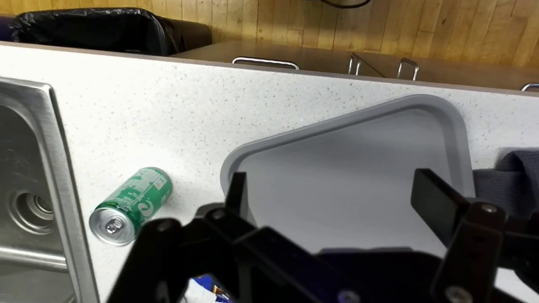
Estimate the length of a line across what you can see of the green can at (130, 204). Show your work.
Physical span ≈ 11.1 cm
Endpoints: (101, 240), (160, 169)
Span in pixels = sqrt((160 - 101)^2 + (240 - 169)^2) = 92 px
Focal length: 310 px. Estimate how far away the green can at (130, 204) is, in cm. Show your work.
Distance from the camera = focal length * physical span / span in pixels = 310 * 11.1 / 92 = 37.4 cm
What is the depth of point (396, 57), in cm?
113.5
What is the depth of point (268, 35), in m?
1.20
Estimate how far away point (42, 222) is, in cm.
69.3
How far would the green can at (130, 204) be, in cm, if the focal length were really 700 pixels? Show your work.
Distance from the camera = focal length * physical span / span in pixels = 700 * 11.1 / 92 = 84.5 cm
